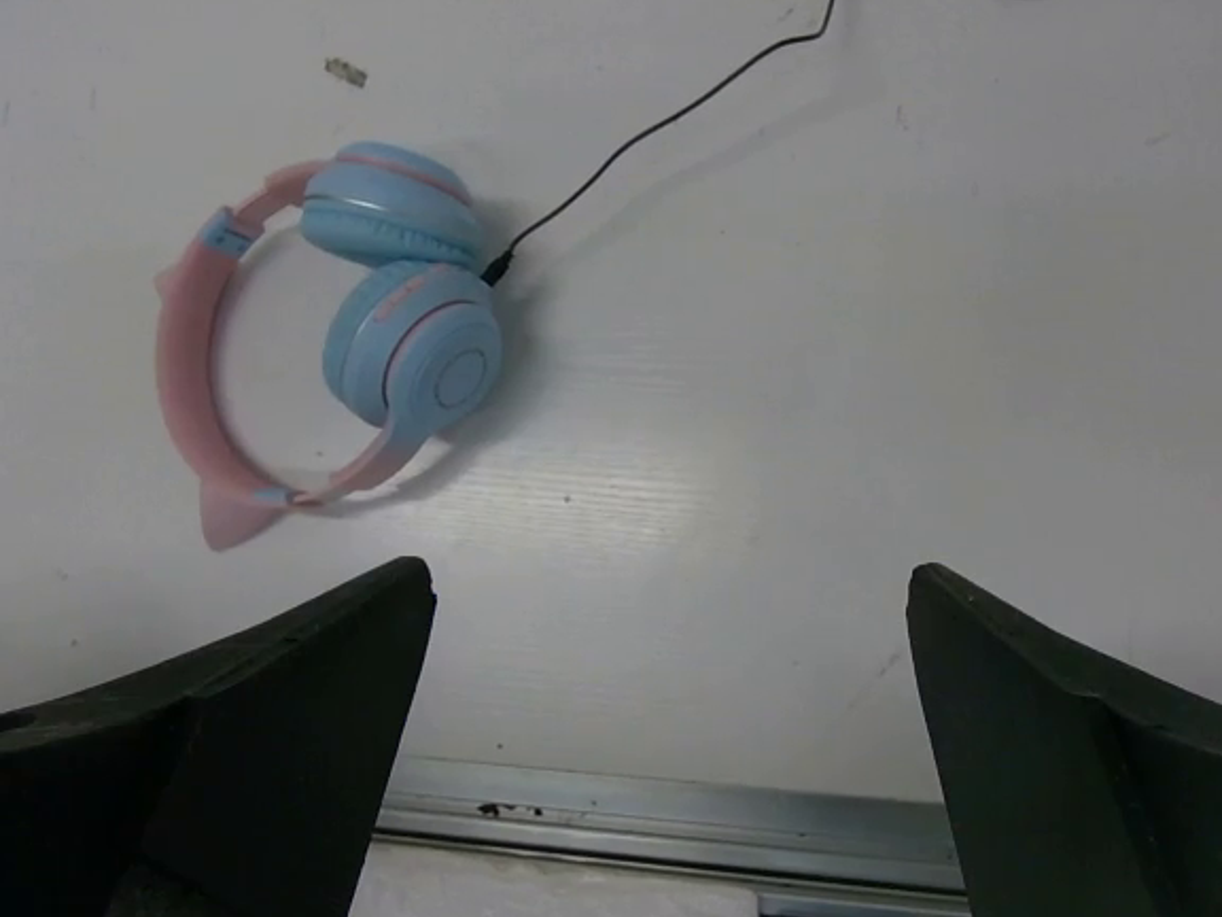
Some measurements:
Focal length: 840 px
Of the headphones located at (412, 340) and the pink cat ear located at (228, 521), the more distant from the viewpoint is the pink cat ear.
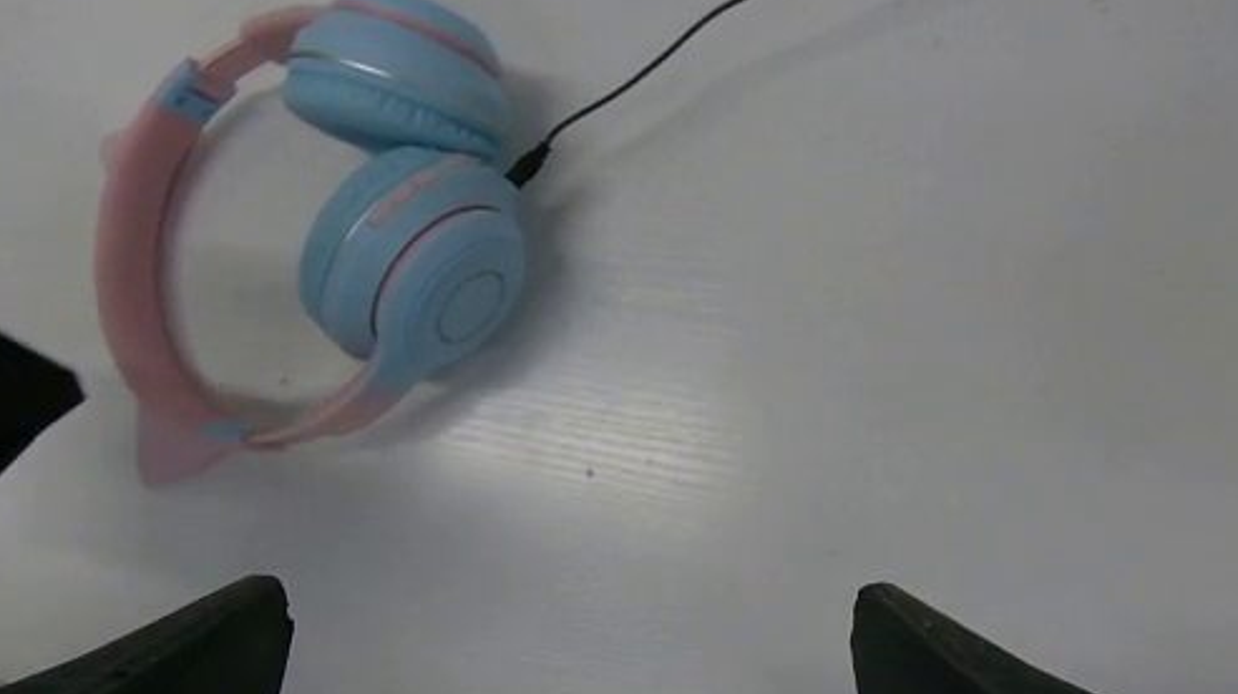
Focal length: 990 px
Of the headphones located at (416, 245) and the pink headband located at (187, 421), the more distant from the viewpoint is the pink headband.
